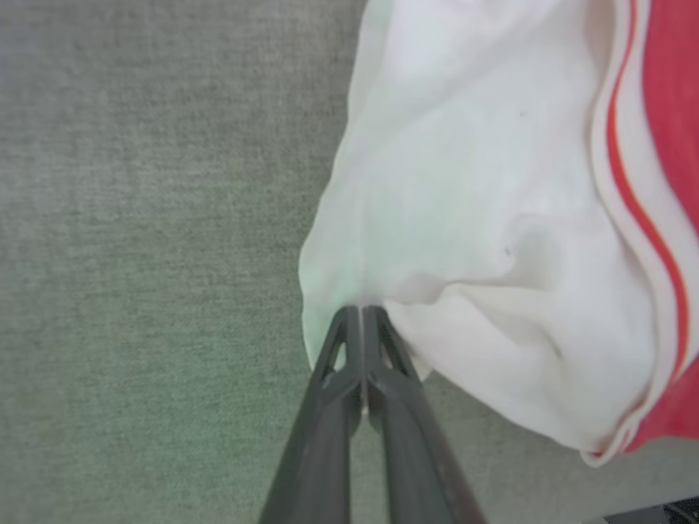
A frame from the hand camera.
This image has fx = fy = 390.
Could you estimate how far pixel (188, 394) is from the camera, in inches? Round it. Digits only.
4
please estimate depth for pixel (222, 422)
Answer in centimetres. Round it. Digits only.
11
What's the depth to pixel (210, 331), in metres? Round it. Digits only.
0.11
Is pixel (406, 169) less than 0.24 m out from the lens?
yes
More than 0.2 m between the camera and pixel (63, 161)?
no
